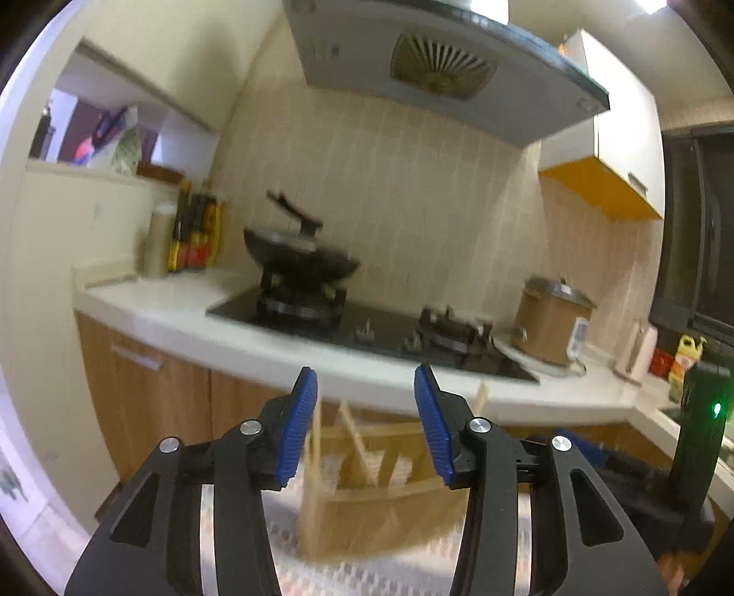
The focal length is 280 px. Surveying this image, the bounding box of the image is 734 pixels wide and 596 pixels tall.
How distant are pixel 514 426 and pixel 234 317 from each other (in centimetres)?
58.5

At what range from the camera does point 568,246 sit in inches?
38.63

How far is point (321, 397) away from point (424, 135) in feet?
3.029

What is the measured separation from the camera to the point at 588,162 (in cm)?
63.3

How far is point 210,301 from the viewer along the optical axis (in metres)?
0.549

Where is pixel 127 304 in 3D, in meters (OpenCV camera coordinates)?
(-0.448, 0.002, 0.387)

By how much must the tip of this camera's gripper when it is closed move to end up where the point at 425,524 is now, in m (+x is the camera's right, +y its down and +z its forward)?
(0.057, 0.183, 0.081)

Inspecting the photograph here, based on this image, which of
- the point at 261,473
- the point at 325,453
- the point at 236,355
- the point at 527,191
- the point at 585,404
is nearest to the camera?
the point at 261,473

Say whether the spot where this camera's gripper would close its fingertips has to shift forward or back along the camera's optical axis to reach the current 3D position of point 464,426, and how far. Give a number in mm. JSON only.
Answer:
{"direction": "back", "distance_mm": 50}

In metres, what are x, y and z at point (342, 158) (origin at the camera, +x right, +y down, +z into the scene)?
(-0.085, -0.502, 0.886)

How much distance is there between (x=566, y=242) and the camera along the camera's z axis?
97.7 centimetres

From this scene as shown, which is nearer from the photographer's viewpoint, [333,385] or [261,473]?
[261,473]

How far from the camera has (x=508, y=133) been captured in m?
0.832

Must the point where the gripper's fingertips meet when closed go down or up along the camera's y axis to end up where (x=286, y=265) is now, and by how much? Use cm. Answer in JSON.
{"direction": "up", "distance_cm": 11.6}

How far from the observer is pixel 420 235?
3.138 ft

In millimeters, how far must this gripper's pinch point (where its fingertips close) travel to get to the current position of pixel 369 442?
137

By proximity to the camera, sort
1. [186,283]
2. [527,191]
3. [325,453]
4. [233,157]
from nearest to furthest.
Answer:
[325,453], [186,283], [233,157], [527,191]

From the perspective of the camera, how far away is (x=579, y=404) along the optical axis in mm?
461

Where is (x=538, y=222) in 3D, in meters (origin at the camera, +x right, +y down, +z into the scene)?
(0.692, -0.329, 0.957)

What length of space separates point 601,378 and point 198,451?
1074 mm

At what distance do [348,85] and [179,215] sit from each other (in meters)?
0.725

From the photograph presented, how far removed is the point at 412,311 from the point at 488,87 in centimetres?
82.1

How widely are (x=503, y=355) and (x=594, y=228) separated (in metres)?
0.888

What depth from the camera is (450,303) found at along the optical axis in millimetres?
1012

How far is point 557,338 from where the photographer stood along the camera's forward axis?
69.0 centimetres

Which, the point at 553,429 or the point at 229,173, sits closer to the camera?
the point at 553,429

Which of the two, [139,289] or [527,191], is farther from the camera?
[527,191]
